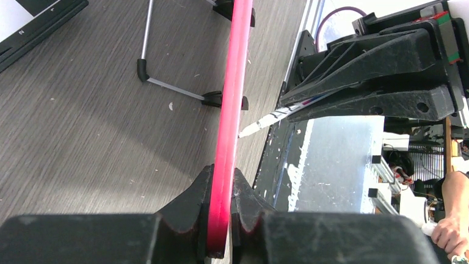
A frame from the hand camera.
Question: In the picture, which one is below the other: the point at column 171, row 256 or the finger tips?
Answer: The point at column 171, row 256

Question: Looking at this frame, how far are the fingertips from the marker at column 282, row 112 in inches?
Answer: Roughly 4.6 inches

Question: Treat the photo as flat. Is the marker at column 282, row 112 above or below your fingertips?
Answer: Above

